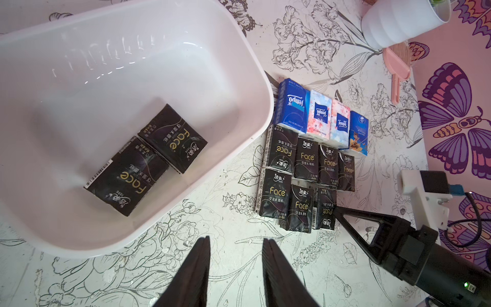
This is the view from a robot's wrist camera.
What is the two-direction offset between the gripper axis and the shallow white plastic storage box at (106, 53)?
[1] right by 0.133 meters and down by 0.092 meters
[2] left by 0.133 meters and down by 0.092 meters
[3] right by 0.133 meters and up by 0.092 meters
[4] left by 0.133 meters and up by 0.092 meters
[4] left by 0.133 meters and up by 0.092 meters
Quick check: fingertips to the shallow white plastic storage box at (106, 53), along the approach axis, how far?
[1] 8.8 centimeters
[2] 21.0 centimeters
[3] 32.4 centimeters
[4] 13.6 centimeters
[4] 13.6 centimeters
